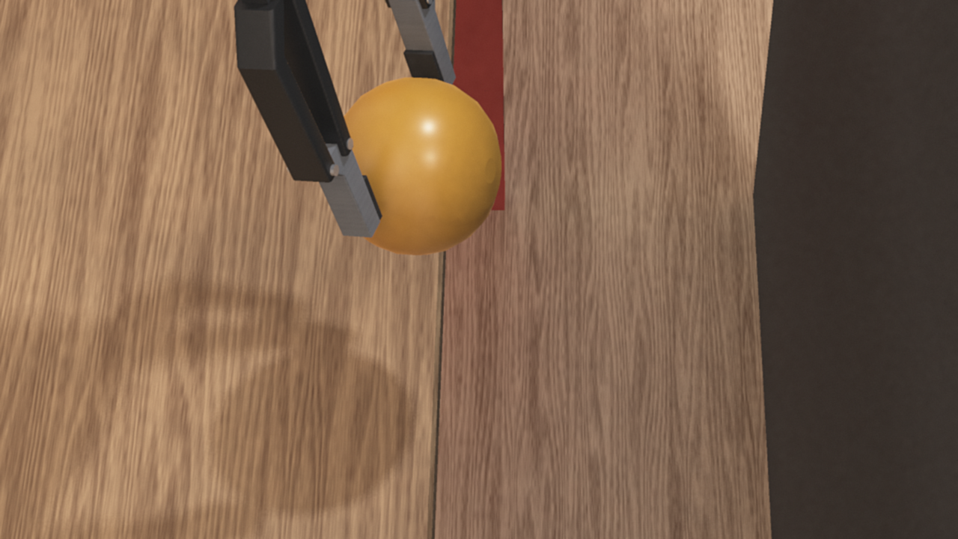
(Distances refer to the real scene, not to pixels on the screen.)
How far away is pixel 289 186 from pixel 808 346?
0.643 metres

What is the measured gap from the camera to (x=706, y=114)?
2.378 m

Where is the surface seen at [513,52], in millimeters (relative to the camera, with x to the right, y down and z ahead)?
(32, -204, 2431)

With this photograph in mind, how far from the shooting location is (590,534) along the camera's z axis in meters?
2.101

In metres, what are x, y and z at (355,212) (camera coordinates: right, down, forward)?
(-0.049, -0.023, 1.029)

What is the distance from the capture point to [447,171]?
1.040 m

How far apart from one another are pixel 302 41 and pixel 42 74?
1.207 ft

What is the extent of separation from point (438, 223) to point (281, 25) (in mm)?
130

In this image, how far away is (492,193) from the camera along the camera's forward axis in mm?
1066

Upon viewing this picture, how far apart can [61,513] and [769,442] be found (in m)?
1.069

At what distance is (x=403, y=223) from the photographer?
104.6cm

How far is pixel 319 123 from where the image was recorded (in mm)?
1002

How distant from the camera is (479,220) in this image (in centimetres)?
106.5

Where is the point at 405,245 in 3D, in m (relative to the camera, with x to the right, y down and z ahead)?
(-0.030, -0.010, 1.058)

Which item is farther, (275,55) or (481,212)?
(481,212)

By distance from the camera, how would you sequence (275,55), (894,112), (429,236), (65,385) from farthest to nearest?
1. (894,112)
2. (65,385)
3. (429,236)
4. (275,55)

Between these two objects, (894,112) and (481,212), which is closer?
(481,212)

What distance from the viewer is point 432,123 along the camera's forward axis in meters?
1.042

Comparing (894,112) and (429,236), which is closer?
(429,236)

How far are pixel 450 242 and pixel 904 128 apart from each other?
35.6 centimetres

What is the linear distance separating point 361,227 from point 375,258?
0.644ft

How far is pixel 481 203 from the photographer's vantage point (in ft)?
3.471

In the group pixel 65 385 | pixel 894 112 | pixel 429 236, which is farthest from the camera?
pixel 894 112
